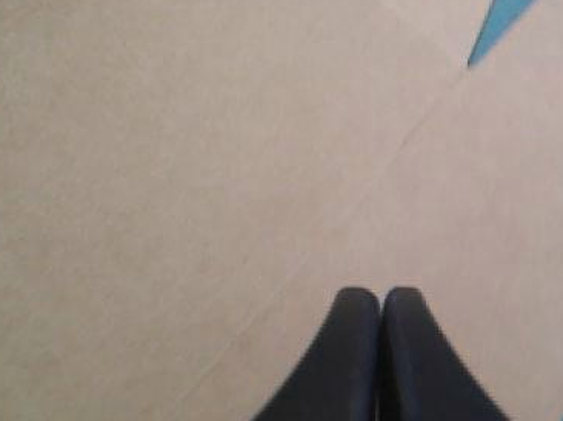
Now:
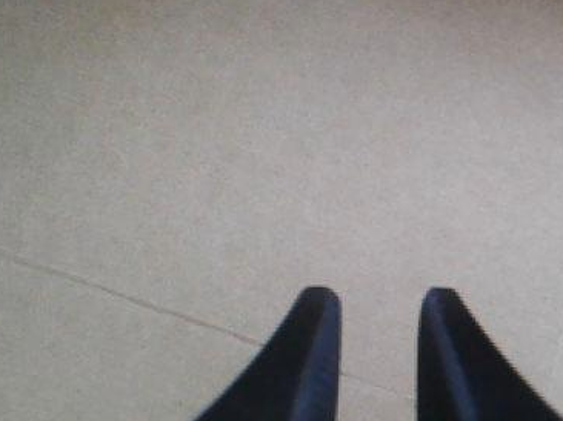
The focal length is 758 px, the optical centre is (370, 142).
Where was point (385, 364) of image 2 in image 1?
hidden
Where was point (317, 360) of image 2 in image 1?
on the gripper
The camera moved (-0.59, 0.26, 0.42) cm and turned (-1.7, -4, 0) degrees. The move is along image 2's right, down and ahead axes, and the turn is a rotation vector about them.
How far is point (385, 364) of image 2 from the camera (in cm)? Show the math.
Same point in image 1: hidden, so can't triangulate
Estimated depth ≈ 26.0 cm
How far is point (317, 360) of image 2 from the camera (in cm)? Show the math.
Same point in image 1: it moves with the camera, so can't triangulate
Estimated depth ≈ 9.4 cm
